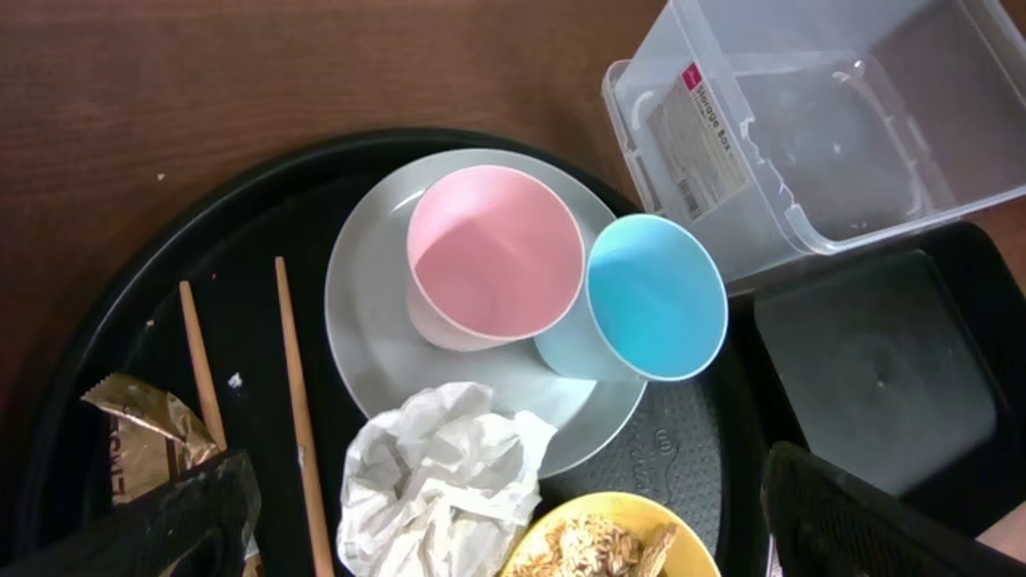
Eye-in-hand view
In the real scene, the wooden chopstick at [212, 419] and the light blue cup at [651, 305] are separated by 0.215m, point to point.
